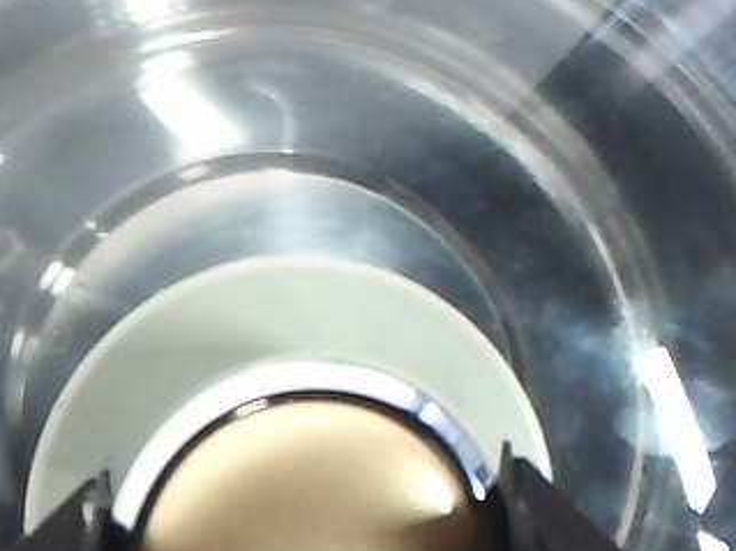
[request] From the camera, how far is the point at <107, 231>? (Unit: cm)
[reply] Approximately 23.2 centimeters.
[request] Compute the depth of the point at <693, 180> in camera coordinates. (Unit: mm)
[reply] Approximately 210 millimeters.
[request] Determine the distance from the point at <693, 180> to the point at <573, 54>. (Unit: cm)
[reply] Approximately 3.5 centimeters.
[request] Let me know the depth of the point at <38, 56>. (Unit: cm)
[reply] Approximately 18.9 centimeters.
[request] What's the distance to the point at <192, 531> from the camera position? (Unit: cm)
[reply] Approximately 11.6 centimeters.
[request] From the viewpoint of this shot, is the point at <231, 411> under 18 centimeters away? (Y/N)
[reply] Y.
